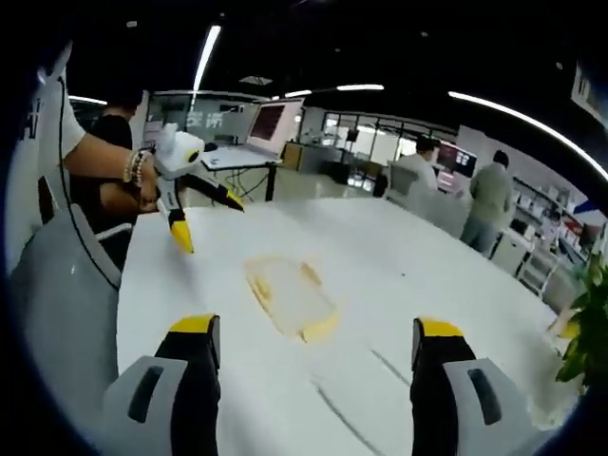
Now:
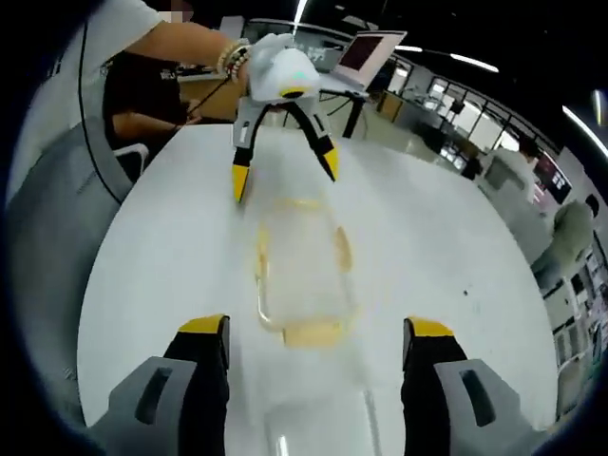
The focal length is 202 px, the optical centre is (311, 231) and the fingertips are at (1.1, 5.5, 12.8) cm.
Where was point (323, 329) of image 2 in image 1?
[321, 325]
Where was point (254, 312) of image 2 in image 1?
[271, 332]
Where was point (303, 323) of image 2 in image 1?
[305, 328]
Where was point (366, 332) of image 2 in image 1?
[348, 317]
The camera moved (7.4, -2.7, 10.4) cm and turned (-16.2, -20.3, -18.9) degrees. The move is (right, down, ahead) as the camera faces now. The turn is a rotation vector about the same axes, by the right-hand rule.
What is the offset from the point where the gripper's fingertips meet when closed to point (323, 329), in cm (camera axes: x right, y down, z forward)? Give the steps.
Match in image 1: (321, 325)
Lens distortion: small
Without the rotation = (321, 325) rotated by (16.2, 20.3, 18.9) degrees = (370, 276)
Disparity in y = 276 - 329 = -53 px
Pixels from centre = 276 - 231 = 45 px
Depth = (focal length · move down - pixels from centre · move ahead) / disparity = (202 · (-2.7) - 45 · 10.4) / (-53) = (-545.4 - 468) / (-53) = -1013.4 / (-53) = 19.1 cm
Right of the camera ≈ 1.3 cm
Down from the camera ≈ 10.1 cm
Offset = (right, down, depth) - fingertips = (1.3, 10.1, 19.1) - (1.1, 5.5, 12.8) = (0.2, 4.6, 6.3) cm
If I closed now, would that point be between the fingertips? no
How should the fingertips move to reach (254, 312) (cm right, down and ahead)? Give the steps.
Match in image 1: (271, 332)
Lens distortion: small
Without the rotation = (271, 332) rotated by (16.2, 20.3, 18.9) degrees = (324, 262)
Disparity in x = 324 - 254 = 70 px
Pixels from centre = 324 - 311 = 13 px
Depth = (focal length · move right - pixels from centre · move ahead) / disparity = (202 · 7.4 - 13 · 10.4) / 70 = (1494.8 - 135.2) / 70 = 1359.6 / 70 = 19.4 cm
Right of the camera ≈ -6.1 cm
Down from the camera ≈ 8.5 cm
Offset = (right, down, depth) - fingertips = (-6.1, 8.5, 19.4) - (1.1, 5.5, 12.8) = (-7.2, 3.0, 6.6) cm
If I closed now, would that point be between the fingertips? no
